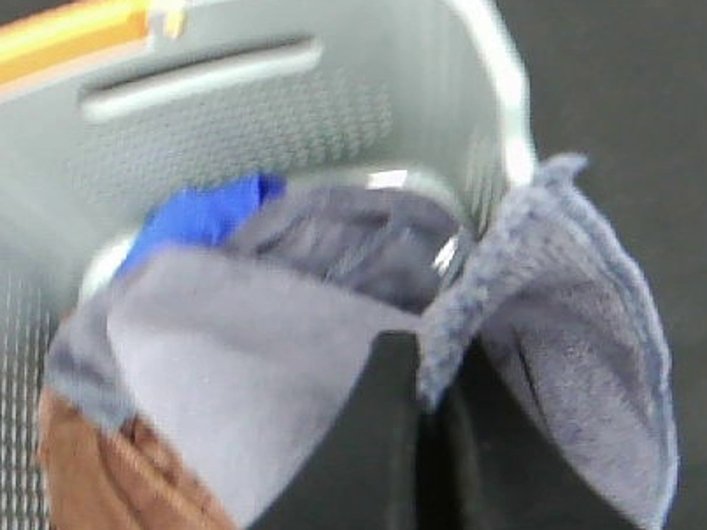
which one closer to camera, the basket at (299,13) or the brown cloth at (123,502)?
the basket
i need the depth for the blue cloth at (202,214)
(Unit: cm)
46.6 cm
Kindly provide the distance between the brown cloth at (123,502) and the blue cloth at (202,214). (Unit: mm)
143 mm
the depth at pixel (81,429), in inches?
16.9 in
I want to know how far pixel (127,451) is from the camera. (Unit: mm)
427 mm
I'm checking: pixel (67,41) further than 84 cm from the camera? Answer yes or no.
no
